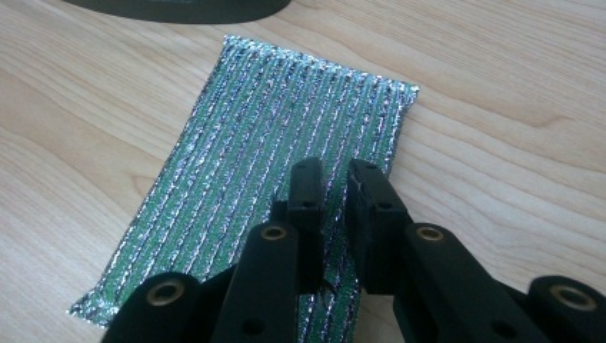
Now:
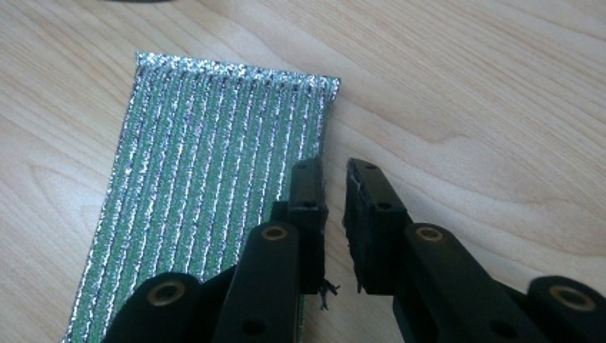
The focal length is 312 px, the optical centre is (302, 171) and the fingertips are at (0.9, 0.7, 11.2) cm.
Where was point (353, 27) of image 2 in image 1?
[432, 31]
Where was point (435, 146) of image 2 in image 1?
[540, 130]
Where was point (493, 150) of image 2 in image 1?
[602, 129]
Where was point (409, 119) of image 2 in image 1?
[507, 107]
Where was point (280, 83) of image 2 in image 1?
[361, 80]
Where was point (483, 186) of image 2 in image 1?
[604, 165]
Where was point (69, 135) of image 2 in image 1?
[167, 143]
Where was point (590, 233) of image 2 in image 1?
out of view
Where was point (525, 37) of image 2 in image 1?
[600, 27]
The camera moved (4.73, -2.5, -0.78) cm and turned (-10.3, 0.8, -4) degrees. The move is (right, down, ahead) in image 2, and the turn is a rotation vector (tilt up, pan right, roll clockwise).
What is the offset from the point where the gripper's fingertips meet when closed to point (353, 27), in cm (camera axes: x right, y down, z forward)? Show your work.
Same point in image 1: (432, 31)
Lens distortion: small
With the camera's turn undone = (432, 31) rotated by (10.3, -0.8, 4) degrees = (452, -31)
Parallax in x = 452 - 353 = 99 px
Pixels from centre = 452 - 302 = 150 px
Depth = (focal length * move right - pixels from centre * move ahead) / parallax = (312 * 4.73 - 150 * (-0.78)) / 99 = (1475.76 - (-117)) / 99 = 1592.76 / 99 = 16.1 cm
Right of the camera = (x - centre x) * depth / focal length = (353 - 302) * 16.1 / 312 = 2.6 cm
Down from the camera = (y - centre y) * depth / focal length = (27 - 171) * 16.1 / 312 = -7.4 cm
From the fingertips = (right, down, depth) - fingertips = (2.6, -7.4, 16.1) - (0.9, 0.7, 11.2) = (1.7, -8.1, 4.9) cm
Between the fingers? no
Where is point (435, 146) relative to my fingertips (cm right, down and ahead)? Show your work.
Same point in image 1: (540, 130)
Lens distortion: small
With the camera's turn undone = (540, 130) rotated by (10.3, -0.8, 4) degrees = (546, 89)
Parallax in x = 546 - 435 = 111 px
Pixels from centre = 546 - 302 = 244 px
Depth = (focal length * move right - pixels from centre * move ahead) / parallax = (312 * 4.73 - 244 * (-0.78)) / 111 = (1475.76 - (-190.32)) / 111 = 1666.08 / 111 = 15.0 cm
Right of the camera = (x - centre x) * depth / focal length = (435 - 302) * 15.0 / 312 = 6.4 cm
Down from the camera = (y - centre y) * depth / focal length = (146 - 171) * 15.0 / 312 = -1.2 cm
From the fingertips = (right, down, depth) - fingertips = (6.4, -1.2, 15.0) - (0.9, 0.7, 11.2) = (5.5, -1.9, 3.8) cm
Between the fingers? no
